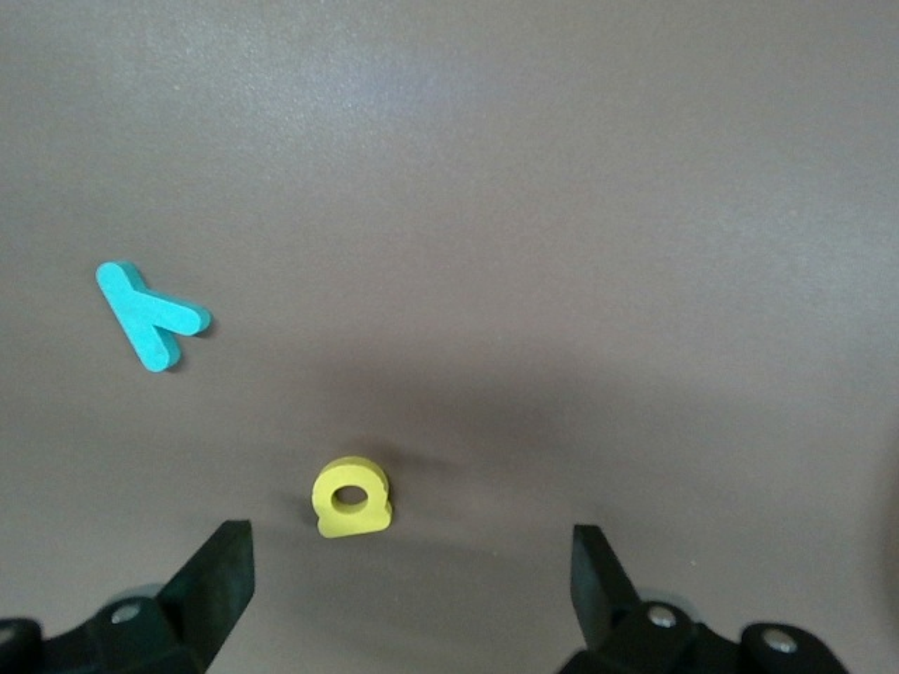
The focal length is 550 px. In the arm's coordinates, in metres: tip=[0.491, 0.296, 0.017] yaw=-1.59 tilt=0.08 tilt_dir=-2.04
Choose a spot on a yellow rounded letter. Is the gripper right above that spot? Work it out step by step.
Yellow rounded letter: at (353, 500)
Where the gripper would land: (416, 500)
Error right in the picture ≈ -0.022 m
Error up in the picture ≈ 0.001 m
Picture right, in the arm's axes = (cos(yaw), sin(yaw)) = (cos(-1.59), sin(-1.59)) = (-0.019, -1.000)
Picture up, in the arm's axes = (-sin(yaw), cos(yaw)) = (1.000, -0.019)
Move = error right * picture right + error up * picture up = -0.022 * (-0.019, -1.000) + 0.001 * (1.000, -0.019) = (0.001, 0.022) m
Target = tip + move = (0.491, 0.296) + (0.001, 0.022) = (0.492, 0.318) m
Distance to move = sqrt(0.001^2 + 0.022^2) = 0.022 m
Lined up (within 0.02 m)? 0.022 >= 0.02, so no
